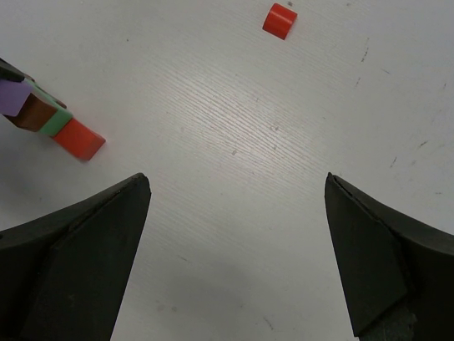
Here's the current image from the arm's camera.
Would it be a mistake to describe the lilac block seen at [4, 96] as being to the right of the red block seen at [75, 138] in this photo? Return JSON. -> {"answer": "yes"}
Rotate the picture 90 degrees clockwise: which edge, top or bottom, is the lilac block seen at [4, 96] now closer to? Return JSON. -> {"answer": "top"}
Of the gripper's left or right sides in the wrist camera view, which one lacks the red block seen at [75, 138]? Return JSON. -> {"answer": "right"}
